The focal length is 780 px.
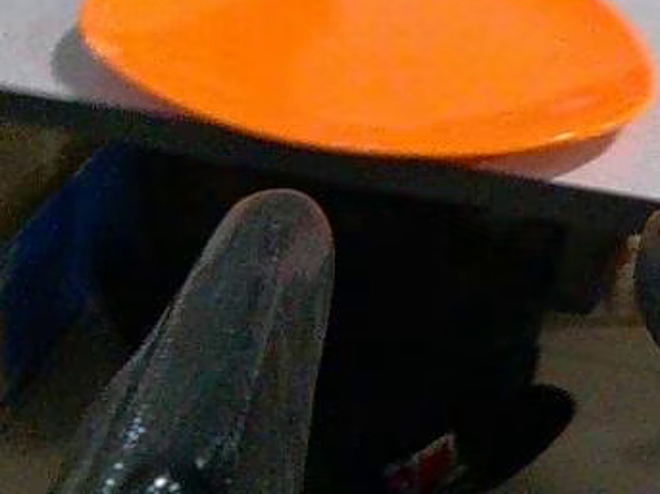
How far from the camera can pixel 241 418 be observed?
64 millimetres

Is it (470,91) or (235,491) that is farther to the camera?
(470,91)

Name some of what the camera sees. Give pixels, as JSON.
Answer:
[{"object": "dark bag", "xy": [412, 360]}]

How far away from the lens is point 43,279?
108.4cm

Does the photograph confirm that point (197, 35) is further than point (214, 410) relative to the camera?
Yes

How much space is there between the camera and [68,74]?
0.293 meters

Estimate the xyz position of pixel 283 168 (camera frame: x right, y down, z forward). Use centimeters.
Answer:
(-1.6, -2.8, 28.0)

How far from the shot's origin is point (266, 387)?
2.73 inches

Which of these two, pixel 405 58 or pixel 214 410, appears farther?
pixel 405 58

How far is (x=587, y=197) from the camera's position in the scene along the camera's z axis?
9.80 inches

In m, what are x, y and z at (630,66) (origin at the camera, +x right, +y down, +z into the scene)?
(0.118, -0.071, 0.290)

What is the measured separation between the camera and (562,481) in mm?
946

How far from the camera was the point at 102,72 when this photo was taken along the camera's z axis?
0.296 metres

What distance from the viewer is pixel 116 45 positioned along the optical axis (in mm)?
303

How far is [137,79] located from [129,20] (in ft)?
0.194

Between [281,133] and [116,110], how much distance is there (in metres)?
0.067

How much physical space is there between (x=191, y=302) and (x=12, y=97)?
9.83 inches
